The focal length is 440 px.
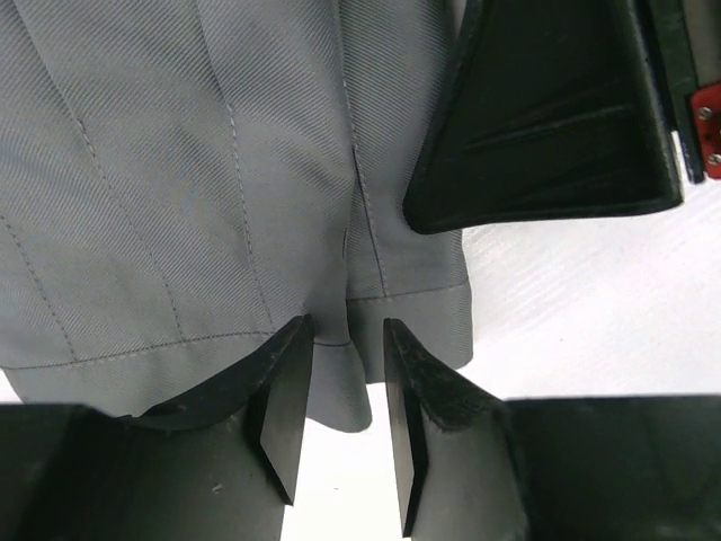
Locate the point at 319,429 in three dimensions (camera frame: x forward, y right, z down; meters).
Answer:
(0.216, -0.022, 0.075)

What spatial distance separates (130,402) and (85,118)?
4.38 inches

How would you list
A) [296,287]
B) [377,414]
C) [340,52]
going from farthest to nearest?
[377,414] > [296,287] > [340,52]

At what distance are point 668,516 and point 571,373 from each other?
0.18m

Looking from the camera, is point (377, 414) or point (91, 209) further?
point (377, 414)

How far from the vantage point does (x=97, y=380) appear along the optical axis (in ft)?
0.57

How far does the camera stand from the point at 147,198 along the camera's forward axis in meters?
0.14

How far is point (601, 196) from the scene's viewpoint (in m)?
0.10

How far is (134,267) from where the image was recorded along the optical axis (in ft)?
0.52

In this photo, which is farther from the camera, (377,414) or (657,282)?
(377,414)

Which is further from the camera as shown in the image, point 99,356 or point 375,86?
point 99,356

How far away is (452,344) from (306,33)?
0.12 meters

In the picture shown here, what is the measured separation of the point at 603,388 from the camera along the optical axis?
19.5 cm

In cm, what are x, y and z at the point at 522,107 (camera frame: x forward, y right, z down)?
(10.3, 3.7, -4.0)

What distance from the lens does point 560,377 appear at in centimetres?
19.4

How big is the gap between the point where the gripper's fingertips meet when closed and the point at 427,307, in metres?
0.04

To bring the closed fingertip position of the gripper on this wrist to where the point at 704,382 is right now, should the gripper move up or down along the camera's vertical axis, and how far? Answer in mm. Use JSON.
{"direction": "down", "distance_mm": 30}

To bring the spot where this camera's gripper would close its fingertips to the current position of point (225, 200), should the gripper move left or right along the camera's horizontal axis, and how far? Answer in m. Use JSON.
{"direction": "left", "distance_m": 0.040}

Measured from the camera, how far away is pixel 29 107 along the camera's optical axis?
126 mm

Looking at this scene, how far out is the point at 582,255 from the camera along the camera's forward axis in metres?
0.17

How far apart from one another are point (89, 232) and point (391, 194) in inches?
4.07

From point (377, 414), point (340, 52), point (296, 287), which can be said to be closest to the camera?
point (340, 52)

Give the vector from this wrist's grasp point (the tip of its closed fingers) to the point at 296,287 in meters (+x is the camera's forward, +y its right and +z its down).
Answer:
(0.009, -0.018, -0.012)

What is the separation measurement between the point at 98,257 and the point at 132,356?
43 millimetres

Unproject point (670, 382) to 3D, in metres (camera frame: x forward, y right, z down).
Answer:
(0.191, 0.134, 0.046)

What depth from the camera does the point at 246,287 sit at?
0.16 meters

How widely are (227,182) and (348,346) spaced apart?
0.07 meters
